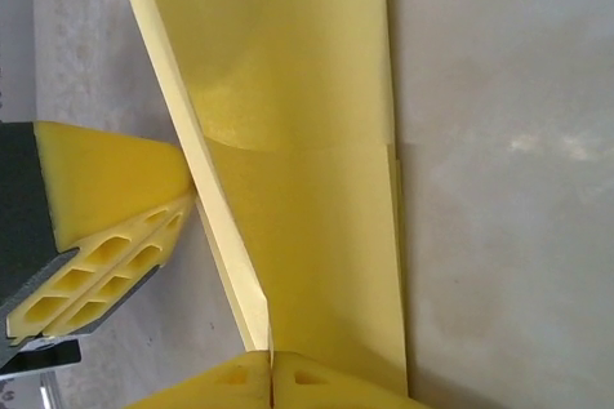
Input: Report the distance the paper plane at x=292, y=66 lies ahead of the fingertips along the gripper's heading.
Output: about 3.0 cm
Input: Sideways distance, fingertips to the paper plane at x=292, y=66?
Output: 0.5 cm to the right
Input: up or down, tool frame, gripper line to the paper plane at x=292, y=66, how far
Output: 5.1 cm up
